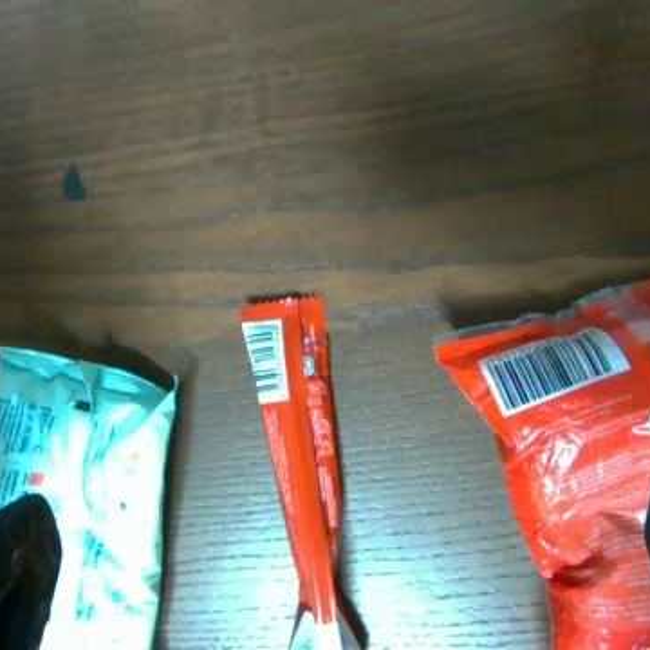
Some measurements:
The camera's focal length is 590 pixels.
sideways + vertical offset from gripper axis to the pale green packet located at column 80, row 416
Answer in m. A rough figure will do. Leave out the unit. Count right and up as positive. [-0.10, -0.06]
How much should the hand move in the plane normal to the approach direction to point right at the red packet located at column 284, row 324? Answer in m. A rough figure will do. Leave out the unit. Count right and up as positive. [-0.02, -0.03]
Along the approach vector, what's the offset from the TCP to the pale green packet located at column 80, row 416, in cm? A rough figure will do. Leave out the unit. 12
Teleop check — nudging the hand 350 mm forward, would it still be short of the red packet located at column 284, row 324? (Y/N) N
